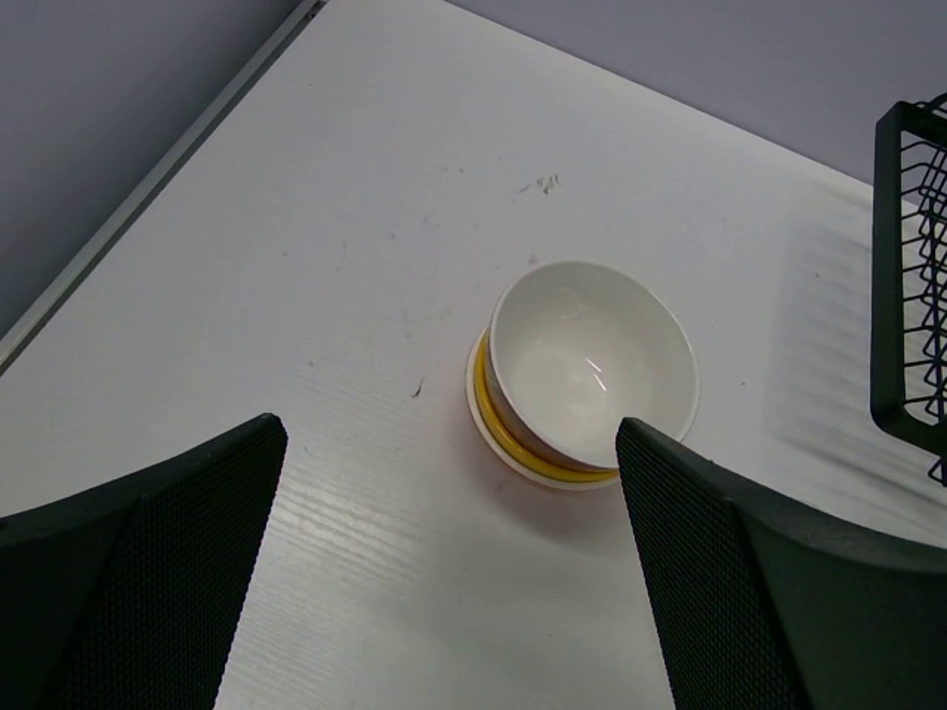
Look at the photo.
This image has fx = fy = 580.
### Turning the photo upside down by flipping it top to bottom, on which side would the dish rack at (898, 280) appear, left or right?
right

### Which way, right or left, is the correct direction to pan the camera to centre the dish rack at (898, 280)?
right

